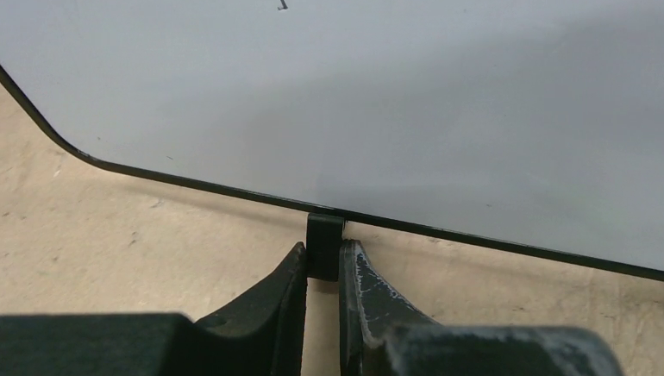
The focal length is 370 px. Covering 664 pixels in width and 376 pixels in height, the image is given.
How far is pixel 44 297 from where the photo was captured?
6.50 inches

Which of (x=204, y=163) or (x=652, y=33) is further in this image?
(x=204, y=163)

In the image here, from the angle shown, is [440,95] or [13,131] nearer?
[440,95]

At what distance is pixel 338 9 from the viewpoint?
8.3cm

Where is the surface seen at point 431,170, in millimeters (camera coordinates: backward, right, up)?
(-117, 32, 6)

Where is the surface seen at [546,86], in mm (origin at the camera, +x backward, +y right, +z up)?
(-84, 50, 24)

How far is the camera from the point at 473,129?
100 millimetres

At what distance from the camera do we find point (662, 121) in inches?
3.29

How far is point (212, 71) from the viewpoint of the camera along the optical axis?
10.3 cm

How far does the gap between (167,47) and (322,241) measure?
3.23 inches

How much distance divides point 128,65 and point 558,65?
113 mm

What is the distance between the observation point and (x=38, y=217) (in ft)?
0.584

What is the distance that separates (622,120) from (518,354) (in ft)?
0.272

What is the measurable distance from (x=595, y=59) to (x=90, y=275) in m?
0.198

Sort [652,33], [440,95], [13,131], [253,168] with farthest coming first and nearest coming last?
[13,131], [253,168], [440,95], [652,33]

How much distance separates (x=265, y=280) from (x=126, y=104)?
7.6 cm

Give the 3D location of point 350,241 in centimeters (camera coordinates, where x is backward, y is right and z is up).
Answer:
(-13.9, 0.7, -2.0)

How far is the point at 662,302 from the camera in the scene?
0.466 feet

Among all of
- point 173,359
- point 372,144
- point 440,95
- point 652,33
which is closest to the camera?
point 173,359

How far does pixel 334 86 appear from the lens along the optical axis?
10.0 cm

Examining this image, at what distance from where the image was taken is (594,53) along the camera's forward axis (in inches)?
2.95

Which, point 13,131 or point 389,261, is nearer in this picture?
point 389,261

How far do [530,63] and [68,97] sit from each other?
0.141 meters
